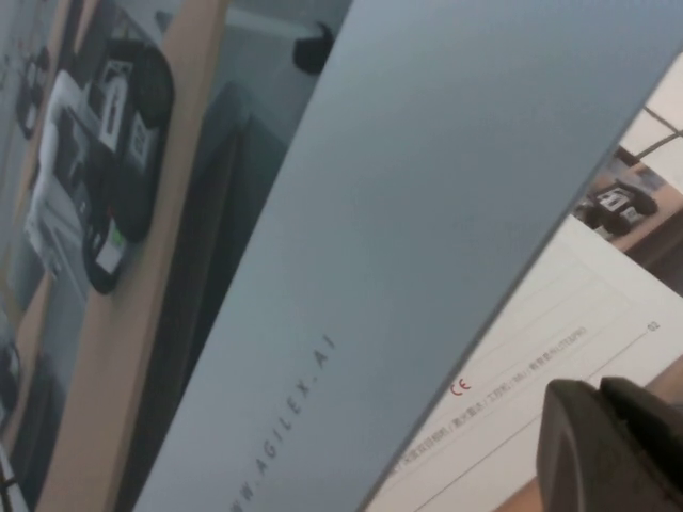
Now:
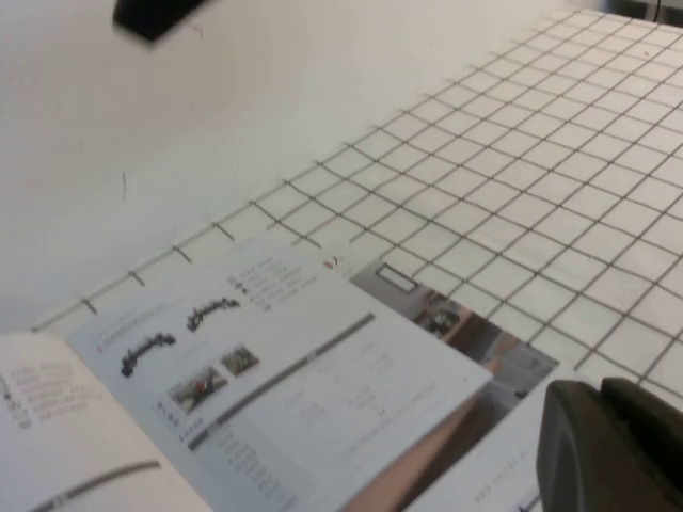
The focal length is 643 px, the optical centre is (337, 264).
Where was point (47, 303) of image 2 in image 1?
out of view
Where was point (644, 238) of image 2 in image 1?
out of view
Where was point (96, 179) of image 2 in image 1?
out of view
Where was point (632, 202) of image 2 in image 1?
out of view
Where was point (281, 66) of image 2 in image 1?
out of view
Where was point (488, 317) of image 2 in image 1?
out of view
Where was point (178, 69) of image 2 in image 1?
out of view
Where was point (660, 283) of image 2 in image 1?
out of view
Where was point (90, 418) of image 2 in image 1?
out of view
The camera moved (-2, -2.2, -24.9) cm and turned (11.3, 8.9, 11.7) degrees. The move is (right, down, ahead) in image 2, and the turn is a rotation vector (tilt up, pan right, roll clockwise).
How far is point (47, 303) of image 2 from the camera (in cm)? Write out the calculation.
Match in image 1: out of view, so can't triangulate
Depth ~ 57.6 cm
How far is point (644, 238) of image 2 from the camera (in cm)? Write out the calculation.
Match in image 1: out of view, so can't triangulate
Depth ~ 59.1 cm
